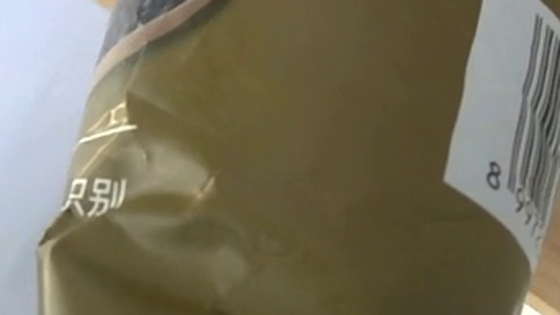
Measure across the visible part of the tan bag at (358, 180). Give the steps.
Real span: about 6.5 cm
Endpoints: (91, 99), (540, 236)
Span in the image = sqrt((540 - 91)^2 + (236 - 99)^2) = 469 px
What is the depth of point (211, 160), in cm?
7.3
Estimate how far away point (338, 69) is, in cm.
7.7
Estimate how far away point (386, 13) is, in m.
0.080
